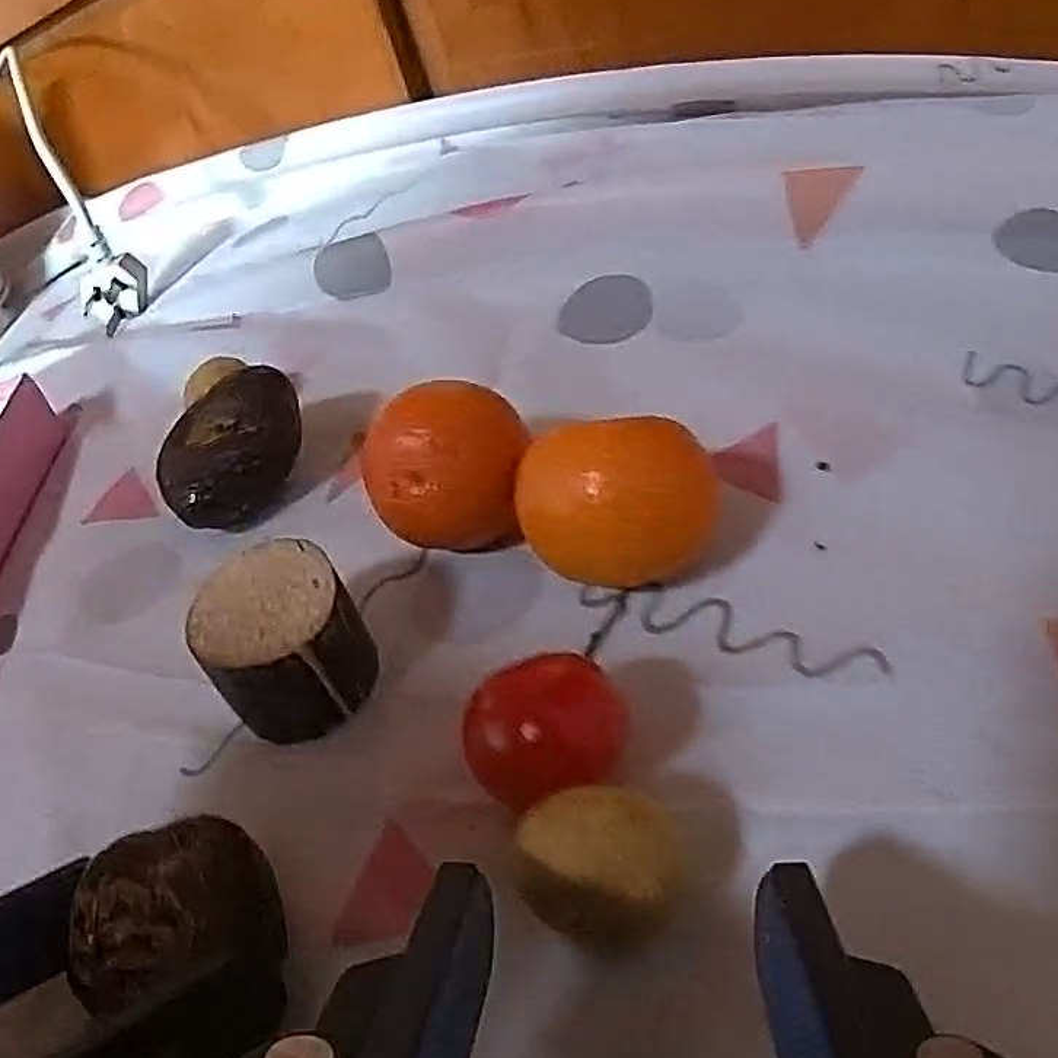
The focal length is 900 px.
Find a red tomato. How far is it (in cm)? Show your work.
Location: (542, 725)
Endpoints: (463, 758), (623, 698)
Size in the image = sqrt((623 - 463)**2 + (758 - 698)**2) = 171 px
Actual size ~ 2.9 cm
Distance = focal length * actual size / size in the image = 900 * 2.9 / 171 = 15.3 cm
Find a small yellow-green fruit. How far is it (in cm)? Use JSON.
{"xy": [593, 854], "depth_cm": 13.0}
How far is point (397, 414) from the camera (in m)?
0.193
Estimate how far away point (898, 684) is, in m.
0.163
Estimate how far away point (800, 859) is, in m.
0.144
